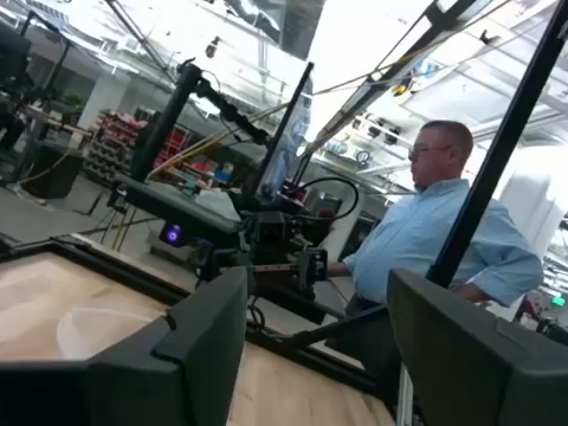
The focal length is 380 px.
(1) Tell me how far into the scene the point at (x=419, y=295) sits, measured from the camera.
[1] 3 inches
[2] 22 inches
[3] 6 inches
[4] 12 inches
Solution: [1]
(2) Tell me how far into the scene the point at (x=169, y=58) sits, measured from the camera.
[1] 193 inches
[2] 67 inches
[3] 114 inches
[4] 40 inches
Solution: [1]
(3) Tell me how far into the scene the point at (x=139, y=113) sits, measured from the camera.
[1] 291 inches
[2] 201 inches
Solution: [2]
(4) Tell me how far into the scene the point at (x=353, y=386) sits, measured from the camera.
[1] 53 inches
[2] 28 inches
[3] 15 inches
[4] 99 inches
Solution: [2]
